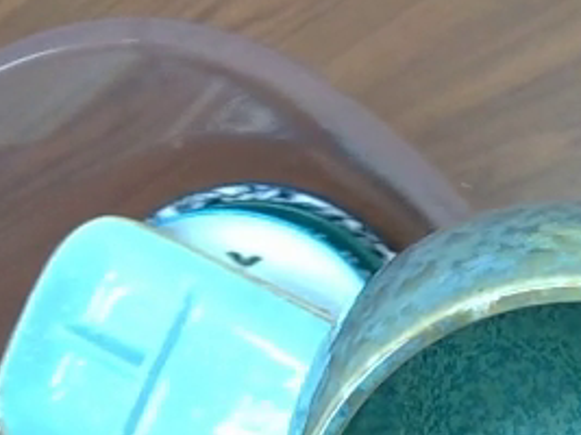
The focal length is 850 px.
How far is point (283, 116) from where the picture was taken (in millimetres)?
346

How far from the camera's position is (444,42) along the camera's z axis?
1.568ft

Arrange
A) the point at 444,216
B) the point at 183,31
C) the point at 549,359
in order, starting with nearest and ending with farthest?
the point at 549,359
the point at 444,216
the point at 183,31

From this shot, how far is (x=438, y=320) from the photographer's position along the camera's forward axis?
12.4 cm

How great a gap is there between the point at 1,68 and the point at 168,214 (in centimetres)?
13.4

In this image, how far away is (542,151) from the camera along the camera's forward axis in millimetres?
447

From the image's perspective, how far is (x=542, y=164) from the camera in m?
0.45

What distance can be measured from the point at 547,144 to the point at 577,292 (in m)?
0.34

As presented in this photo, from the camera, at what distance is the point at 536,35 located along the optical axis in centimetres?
46.1

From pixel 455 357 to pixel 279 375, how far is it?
0.784ft

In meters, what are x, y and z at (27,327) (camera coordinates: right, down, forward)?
(-0.136, 0.058, 0.444)

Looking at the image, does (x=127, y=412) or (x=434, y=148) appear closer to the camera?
(x=127, y=412)

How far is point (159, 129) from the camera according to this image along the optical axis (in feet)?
1.73

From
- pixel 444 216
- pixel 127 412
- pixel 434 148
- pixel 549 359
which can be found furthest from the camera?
pixel 434 148

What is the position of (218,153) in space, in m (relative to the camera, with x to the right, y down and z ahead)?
(-0.041, -0.036, 0.511)

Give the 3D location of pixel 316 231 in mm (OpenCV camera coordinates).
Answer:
(14, 8, 434)

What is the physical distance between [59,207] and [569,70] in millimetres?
311

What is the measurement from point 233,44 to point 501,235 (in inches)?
8.54

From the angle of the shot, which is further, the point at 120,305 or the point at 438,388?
the point at 120,305

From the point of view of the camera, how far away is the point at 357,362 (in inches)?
5.09

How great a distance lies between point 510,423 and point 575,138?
0.973ft

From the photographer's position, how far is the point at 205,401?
41.9 centimetres
